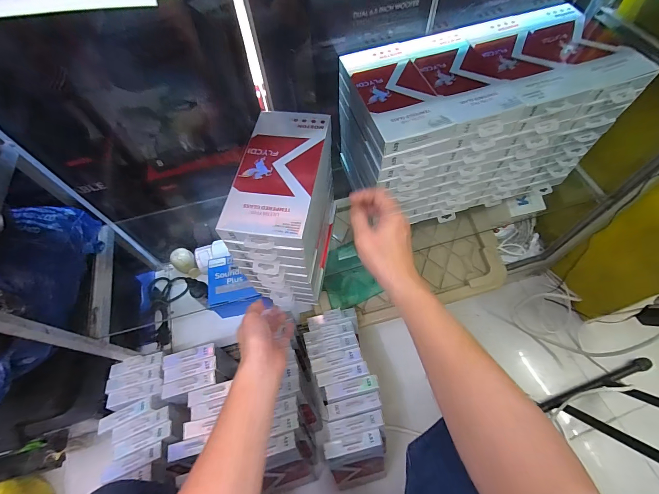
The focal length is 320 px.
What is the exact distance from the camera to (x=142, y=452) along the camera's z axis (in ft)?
1.822

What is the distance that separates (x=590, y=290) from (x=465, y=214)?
34.8 cm

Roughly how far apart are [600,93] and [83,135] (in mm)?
896

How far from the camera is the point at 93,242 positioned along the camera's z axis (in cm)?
60.7

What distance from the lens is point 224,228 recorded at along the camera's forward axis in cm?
36.3

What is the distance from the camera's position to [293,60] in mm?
749

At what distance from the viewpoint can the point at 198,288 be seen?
72.8cm

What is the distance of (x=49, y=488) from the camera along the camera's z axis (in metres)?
0.693

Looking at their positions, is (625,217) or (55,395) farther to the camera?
(625,217)

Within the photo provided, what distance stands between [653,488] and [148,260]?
1.232 metres

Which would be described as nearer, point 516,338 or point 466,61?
point 466,61

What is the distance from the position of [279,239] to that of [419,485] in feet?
1.128

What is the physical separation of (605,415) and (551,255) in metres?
0.374

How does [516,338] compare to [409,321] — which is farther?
[516,338]

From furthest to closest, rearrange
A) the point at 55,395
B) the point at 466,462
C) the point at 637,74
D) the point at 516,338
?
the point at 516,338 > the point at 55,395 > the point at 637,74 > the point at 466,462

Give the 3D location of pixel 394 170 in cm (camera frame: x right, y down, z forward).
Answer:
(9.7, -11.4, 47.3)

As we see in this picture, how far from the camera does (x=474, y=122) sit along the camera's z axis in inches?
16.91

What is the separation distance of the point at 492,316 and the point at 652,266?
325mm

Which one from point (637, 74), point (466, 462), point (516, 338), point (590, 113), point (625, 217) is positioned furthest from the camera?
point (516, 338)

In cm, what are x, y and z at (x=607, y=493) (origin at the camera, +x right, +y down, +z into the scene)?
(58.6, 52.0, 66.6)

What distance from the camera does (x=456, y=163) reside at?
1.609 ft

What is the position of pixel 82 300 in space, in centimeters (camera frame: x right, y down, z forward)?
(-45.1, 9.9, 57.8)

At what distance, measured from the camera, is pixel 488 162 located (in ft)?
1.693
